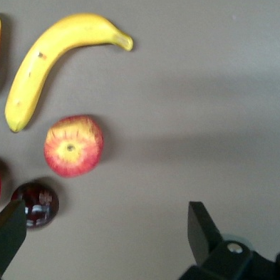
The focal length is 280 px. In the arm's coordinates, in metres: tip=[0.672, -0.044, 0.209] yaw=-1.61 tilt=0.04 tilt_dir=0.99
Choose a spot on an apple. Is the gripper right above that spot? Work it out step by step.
Apple: pixel (73, 145)
Where the gripper would land: (122, 147)
Offset right in the picture ≈ -0.051 m
Offset up in the picture ≈ 0.016 m
Picture right, in the arm's axes = (cos(yaw), sin(yaw)) = (cos(-1.61), sin(-1.61)) = (-0.039, -0.999)
Picture up, in the arm's axes = (-sin(yaw), cos(yaw)) = (0.999, -0.039)
Move = offset right · picture right + offset up · picture up = -0.051 · (-0.039, -0.999) + 0.016 · (0.999, -0.039) = (0.018, 0.050) m
Target = tip + move = (0.672, -0.044) + (0.018, 0.050) = (0.690, 0.006) m
Length of the move = √(0.018² + 0.050²) = 0.053 m
Lined up (within 0.02 m)? 0.053 ≥ 0.02, so no
